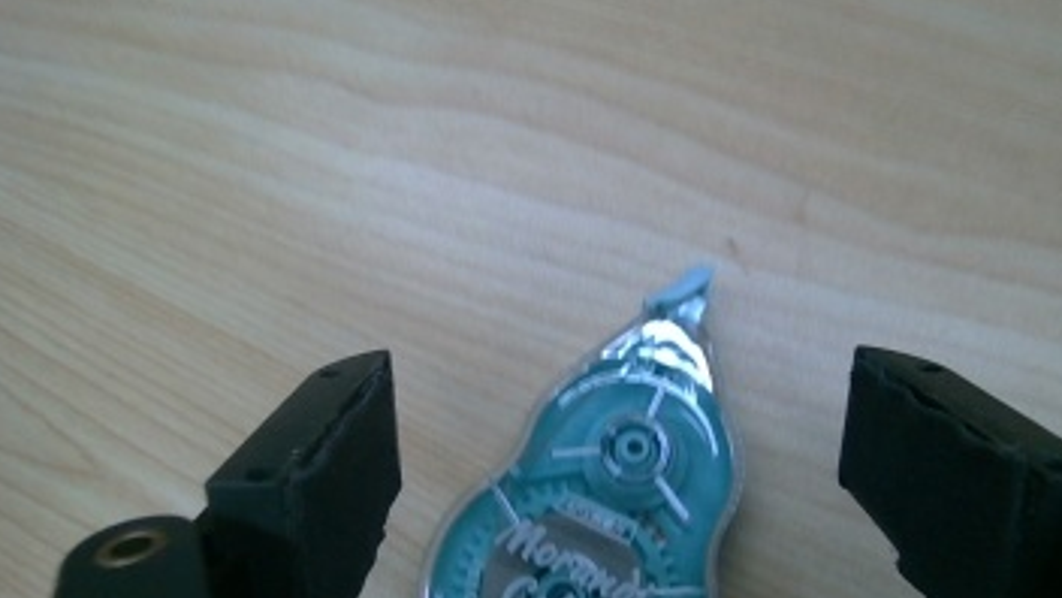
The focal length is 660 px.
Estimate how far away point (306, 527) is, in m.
0.066
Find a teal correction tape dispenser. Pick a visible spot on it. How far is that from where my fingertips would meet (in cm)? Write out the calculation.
Where the fingertips would meet: pixel (615, 379), depth: about 11.2 cm
Teal correction tape dispenser: pixel (589, 560), depth: about 11.1 cm
Forward = object depth - fingertip depth = 11.1 - 11.2 = -0.1 cm
Right of the fingertips: about -0.4 cm
Down from the fingertips: about 3.1 cm
Distance = sqrt(forward^2 + right^2 + down^2) = sqrt((-0.1)^2 + (-0.4)^2 + 3.1^2) = 3.1 cm
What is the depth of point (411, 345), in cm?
14.2
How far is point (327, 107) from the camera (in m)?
0.168
